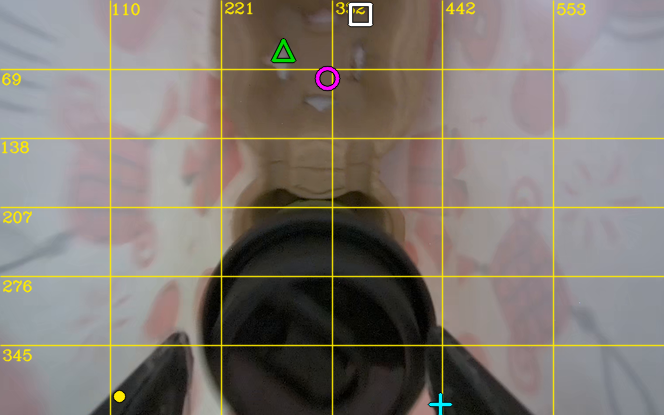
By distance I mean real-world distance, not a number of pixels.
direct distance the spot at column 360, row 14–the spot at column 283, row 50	4.5 cm.
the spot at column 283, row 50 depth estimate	15.4 cm.
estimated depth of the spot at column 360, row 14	15.0 cm.
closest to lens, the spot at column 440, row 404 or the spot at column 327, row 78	The spot at column 440, row 404.
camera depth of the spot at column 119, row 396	6.9 cm.
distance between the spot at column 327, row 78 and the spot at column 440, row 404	13.9 cm.
